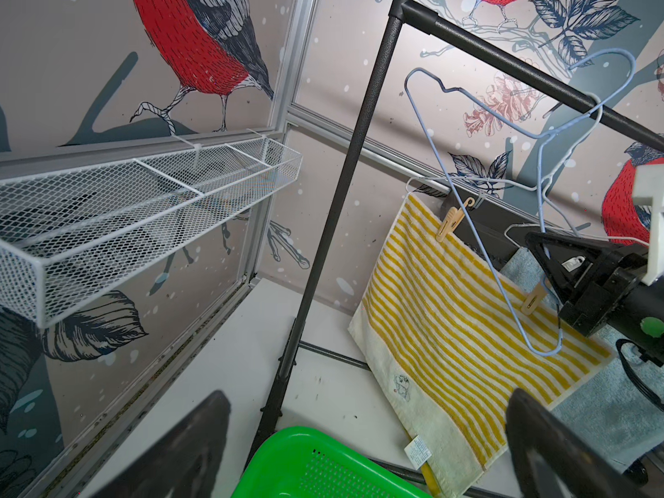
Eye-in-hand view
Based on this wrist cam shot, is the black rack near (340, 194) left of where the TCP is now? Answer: Yes
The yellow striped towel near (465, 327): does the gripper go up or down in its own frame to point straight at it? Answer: Down
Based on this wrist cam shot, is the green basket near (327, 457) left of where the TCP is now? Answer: Yes
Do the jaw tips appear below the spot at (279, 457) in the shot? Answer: No
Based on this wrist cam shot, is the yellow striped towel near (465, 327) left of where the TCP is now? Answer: No
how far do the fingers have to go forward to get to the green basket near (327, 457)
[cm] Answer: 16.4 cm
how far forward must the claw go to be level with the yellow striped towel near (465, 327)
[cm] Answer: 25.8 cm
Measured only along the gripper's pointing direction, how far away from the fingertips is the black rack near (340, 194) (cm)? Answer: 29.6 cm
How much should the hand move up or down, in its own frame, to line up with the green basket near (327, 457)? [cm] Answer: Down: 34.5 cm
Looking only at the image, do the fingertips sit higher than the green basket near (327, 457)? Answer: Yes
